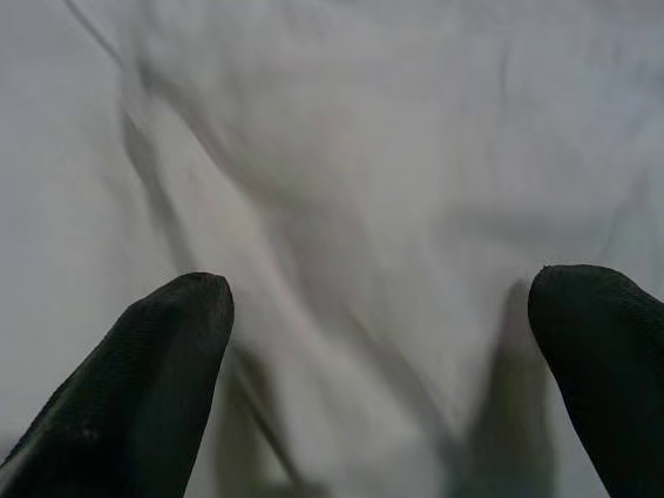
Of the spot at (62, 221) and the spot at (245, 365), which sits deeper in the scene? spot at (62, 221)
What depth would a depth sensor at the camera report for the spot at (379, 209) (centimetres)? Roughly is fine. 11
In terms of depth, which comes first from the camera: the spot at (245, 452) or the spot at (128, 227)? spot at (245, 452)
Report the point-to-point distance between the spot at (62, 221) and the spot at (245, 365). In centimetres, please. Roughly is fine. 8
If you stretched a string from the spot at (128, 227) straight to the spot at (442, 430), how long would it be (centimetres)? Roughly is fine. 11
